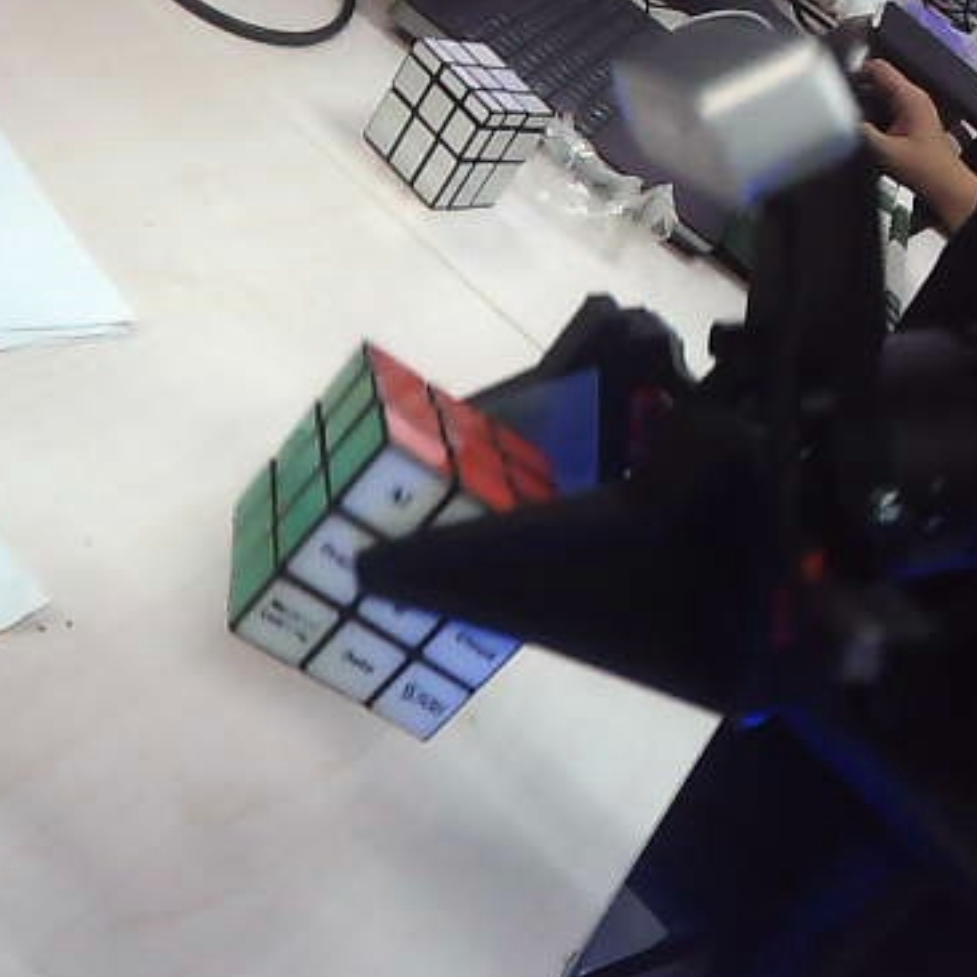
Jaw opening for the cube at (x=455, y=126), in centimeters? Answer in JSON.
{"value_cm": 7.7}
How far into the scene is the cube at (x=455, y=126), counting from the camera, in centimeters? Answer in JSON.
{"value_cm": 58.3}
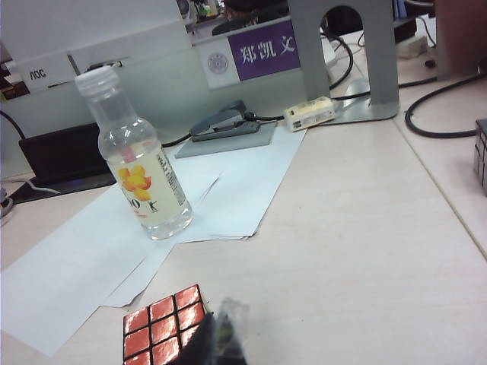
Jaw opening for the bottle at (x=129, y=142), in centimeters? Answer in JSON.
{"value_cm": 6.1}
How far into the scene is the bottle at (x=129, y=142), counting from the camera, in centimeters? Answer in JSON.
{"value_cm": 36.5}
